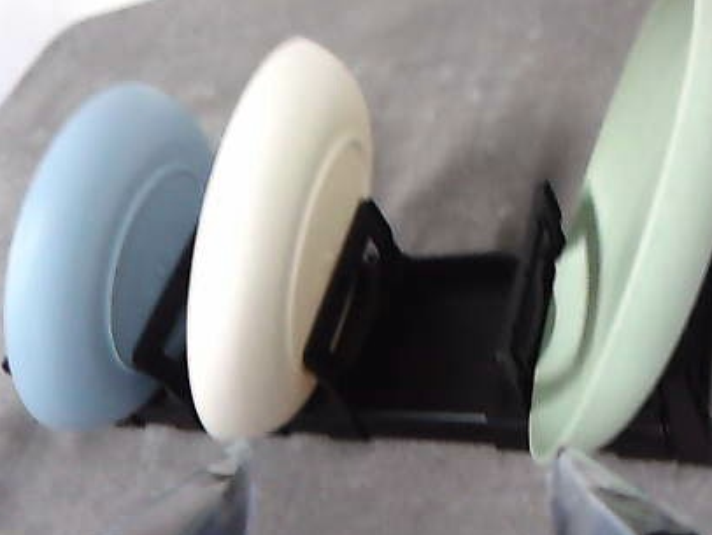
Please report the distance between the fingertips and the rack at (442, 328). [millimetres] 317 millimetres
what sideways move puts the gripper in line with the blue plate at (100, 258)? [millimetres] 147 millimetres to the left
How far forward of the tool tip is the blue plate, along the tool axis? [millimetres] 257 millimetres
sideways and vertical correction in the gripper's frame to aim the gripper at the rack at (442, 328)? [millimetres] 23 millimetres to the right / 97 millimetres down
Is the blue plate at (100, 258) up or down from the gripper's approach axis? down
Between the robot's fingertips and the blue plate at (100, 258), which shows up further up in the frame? the blue plate at (100, 258)
